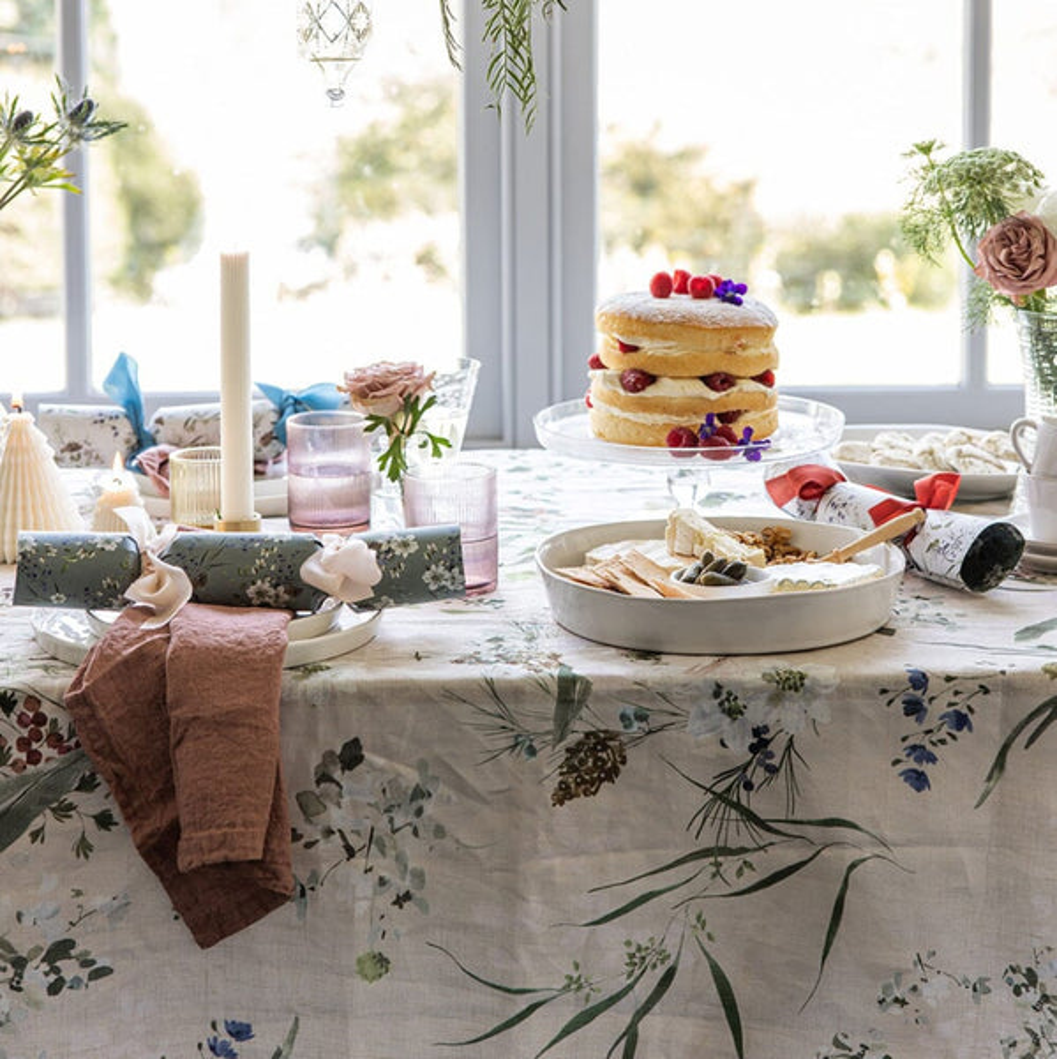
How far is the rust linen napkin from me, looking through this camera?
The rust linen napkin sits about 165 centimeters away.
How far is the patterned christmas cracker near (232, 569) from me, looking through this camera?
The patterned christmas cracker near (232, 569) sits about 179 centimeters away.
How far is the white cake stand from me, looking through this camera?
The white cake stand sits about 208 centimeters away.
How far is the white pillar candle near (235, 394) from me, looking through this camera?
The white pillar candle near (235, 394) sits about 183 centimeters away.
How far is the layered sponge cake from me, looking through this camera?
The layered sponge cake sits about 213 centimeters away.
